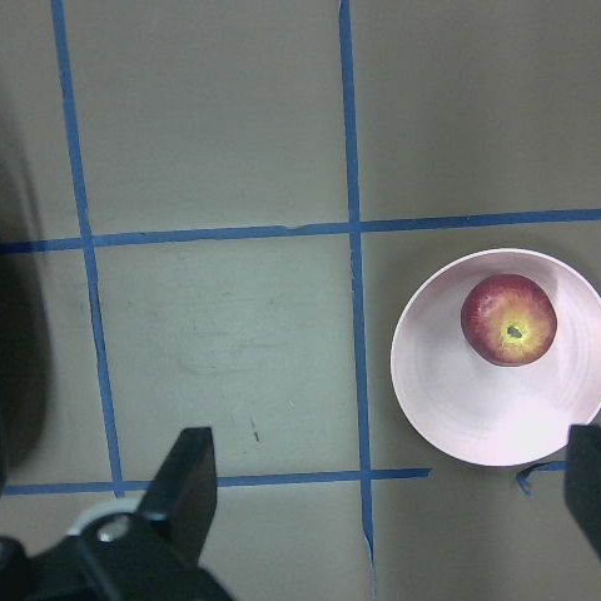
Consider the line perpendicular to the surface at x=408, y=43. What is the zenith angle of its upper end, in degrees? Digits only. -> 0
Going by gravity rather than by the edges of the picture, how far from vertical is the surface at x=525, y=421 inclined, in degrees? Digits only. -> 70
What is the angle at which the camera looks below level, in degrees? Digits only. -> 78
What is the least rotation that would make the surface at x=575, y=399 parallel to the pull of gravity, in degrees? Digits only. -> 53
